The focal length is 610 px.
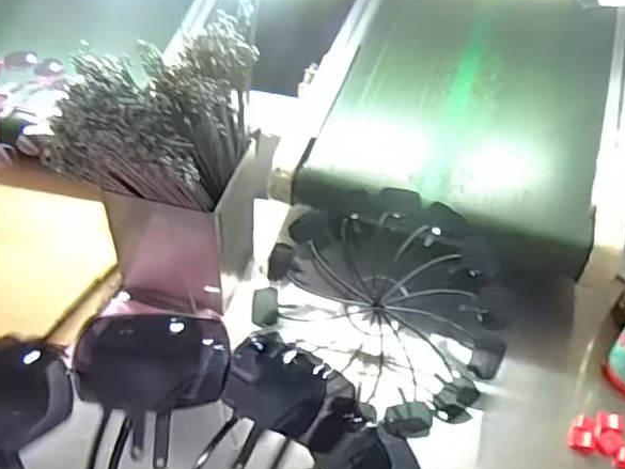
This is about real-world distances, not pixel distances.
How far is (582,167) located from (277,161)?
0.433 meters

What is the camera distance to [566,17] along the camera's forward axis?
1069 mm

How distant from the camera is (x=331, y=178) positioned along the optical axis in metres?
0.892

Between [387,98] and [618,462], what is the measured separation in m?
0.595

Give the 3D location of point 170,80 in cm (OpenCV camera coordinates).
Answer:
(-14.3, -15.3, 60.9)

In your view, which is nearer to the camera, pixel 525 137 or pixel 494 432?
pixel 494 432

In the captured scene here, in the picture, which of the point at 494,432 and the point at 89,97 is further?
the point at 494,432

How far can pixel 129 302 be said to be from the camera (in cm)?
88.7

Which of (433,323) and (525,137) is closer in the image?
(433,323)

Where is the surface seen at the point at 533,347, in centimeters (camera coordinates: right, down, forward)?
(33.2, 17.2, 94.5)

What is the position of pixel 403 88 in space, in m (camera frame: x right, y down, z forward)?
(0.144, -0.234, 1.000)

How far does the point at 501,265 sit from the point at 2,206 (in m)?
0.793

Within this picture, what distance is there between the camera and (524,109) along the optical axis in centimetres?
95.6

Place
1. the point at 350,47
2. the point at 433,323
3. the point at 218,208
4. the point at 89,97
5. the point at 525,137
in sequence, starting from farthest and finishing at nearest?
the point at 350,47 → the point at 525,137 → the point at 433,323 → the point at 218,208 → the point at 89,97

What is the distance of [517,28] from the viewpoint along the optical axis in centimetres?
106.5

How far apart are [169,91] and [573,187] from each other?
0.572 meters

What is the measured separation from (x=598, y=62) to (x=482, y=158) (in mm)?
281

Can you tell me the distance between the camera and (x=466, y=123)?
96.0 centimetres

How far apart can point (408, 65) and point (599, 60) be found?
0.303 m

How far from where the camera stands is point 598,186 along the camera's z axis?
874mm

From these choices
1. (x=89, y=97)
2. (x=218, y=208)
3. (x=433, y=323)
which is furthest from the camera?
(x=433, y=323)

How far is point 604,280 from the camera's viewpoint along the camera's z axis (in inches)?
32.30

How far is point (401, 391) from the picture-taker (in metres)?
0.768
